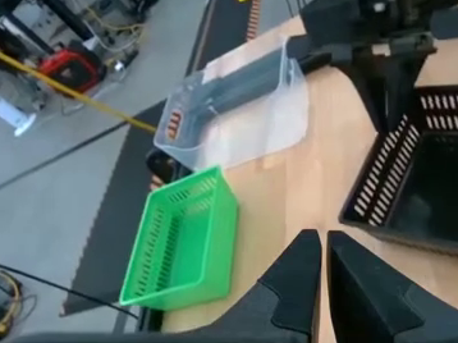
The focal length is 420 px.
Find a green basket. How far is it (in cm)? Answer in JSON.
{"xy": [178, 273], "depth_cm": 48.1}
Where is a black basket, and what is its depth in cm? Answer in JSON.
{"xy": [424, 192], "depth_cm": 38.4}
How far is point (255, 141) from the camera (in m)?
0.569
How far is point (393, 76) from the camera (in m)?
0.350
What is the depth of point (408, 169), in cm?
40.6
